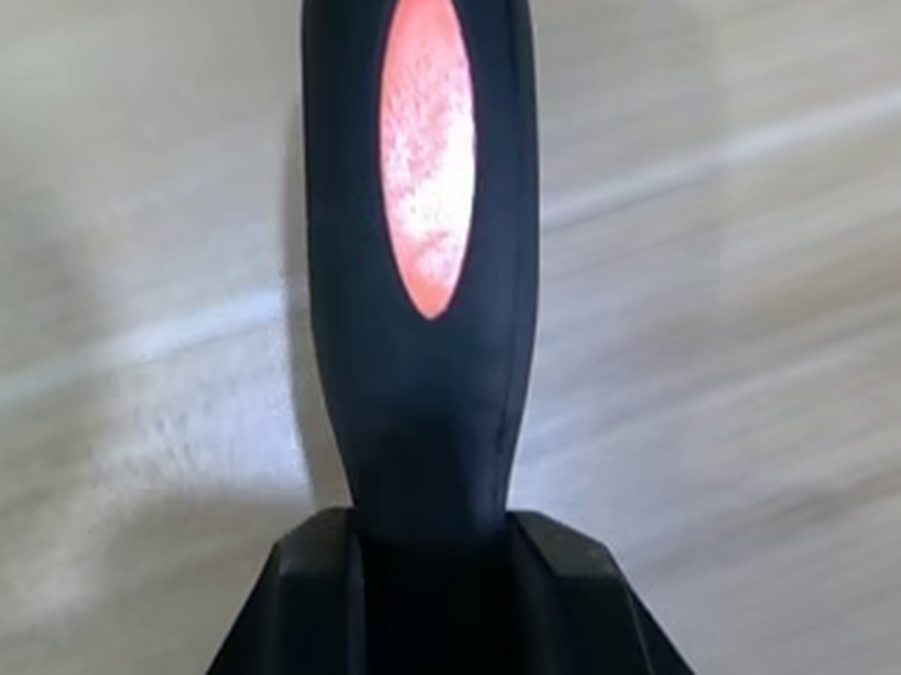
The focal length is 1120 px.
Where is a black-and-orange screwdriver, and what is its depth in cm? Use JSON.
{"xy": [416, 235], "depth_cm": 11.1}
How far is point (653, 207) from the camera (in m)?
0.15
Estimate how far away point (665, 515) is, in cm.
14.8
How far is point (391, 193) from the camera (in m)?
0.11
